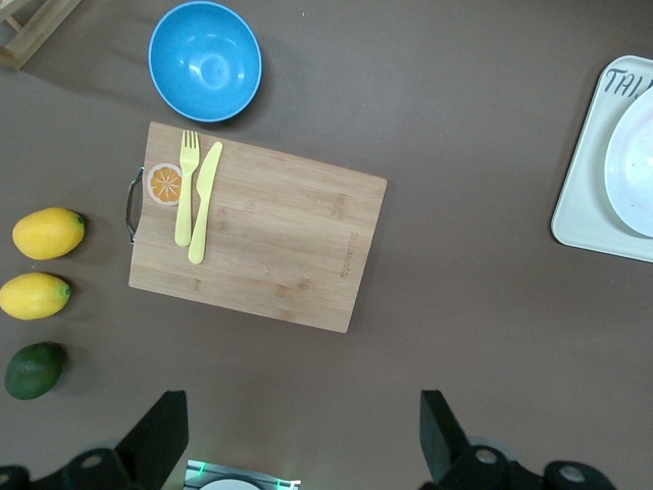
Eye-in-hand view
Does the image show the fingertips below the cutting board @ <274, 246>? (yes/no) Yes
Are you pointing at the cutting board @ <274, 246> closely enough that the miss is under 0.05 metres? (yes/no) No
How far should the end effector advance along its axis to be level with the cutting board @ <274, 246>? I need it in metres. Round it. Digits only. 0.41
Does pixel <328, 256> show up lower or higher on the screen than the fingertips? Higher
